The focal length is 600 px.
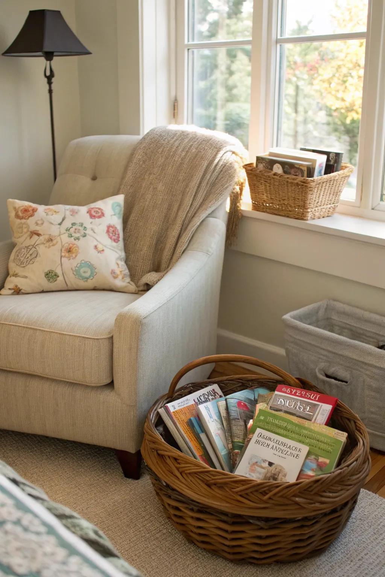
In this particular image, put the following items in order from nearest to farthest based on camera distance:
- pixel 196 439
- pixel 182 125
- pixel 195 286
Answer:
pixel 196 439 < pixel 195 286 < pixel 182 125

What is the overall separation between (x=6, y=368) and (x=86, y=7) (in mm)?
1749

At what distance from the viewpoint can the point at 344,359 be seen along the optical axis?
1.82 metres

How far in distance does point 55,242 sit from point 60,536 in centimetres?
153

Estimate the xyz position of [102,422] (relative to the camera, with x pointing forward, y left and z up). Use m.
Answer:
(1.65, 0.25, -0.37)

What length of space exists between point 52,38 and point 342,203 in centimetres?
123

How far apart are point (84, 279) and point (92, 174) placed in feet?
1.86

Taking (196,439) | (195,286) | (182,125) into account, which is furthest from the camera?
(182,125)

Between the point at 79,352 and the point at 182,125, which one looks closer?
the point at 79,352

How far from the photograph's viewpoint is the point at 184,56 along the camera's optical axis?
8.41 ft

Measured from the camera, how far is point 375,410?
1786 millimetres

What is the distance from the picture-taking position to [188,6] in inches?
99.0

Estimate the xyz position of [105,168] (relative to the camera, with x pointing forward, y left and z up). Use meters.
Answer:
(2.28, 0.33, 0.45)

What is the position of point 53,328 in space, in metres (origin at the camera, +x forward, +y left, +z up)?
(1.64, 0.38, -0.11)

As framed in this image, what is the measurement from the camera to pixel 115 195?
2.22 m

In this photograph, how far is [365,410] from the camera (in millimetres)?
1807

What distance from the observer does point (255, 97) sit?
2.31 metres

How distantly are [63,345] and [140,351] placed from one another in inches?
8.6

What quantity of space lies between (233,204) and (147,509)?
3.58 feet

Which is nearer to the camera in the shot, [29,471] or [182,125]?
[29,471]

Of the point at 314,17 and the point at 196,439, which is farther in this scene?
the point at 314,17

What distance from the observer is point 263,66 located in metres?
2.28

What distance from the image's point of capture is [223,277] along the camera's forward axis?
2.44m
